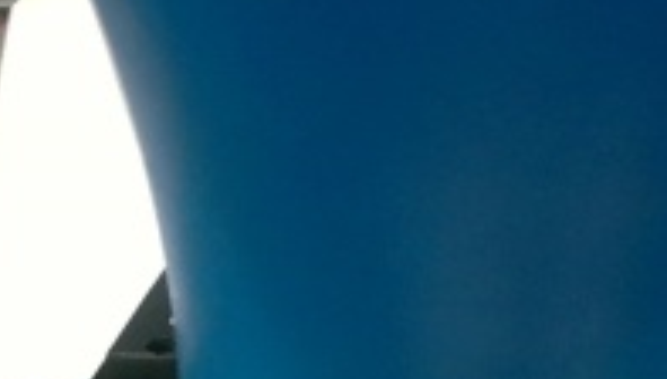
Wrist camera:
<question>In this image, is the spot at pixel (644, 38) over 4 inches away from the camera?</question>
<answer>No.</answer>
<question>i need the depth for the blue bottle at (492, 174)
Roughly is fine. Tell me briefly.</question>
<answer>Roughly 2 inches.</answer>
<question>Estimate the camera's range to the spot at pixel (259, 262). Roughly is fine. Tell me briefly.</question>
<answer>2 inches.</answer>
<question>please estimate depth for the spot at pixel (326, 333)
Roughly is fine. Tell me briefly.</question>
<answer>Maybe 2 inches.</answer>
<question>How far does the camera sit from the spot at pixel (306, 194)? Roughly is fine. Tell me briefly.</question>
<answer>Roughly 2 inches from the viewpoint.</answer>
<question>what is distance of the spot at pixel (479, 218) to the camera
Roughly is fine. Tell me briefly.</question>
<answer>2 inches.</answer>
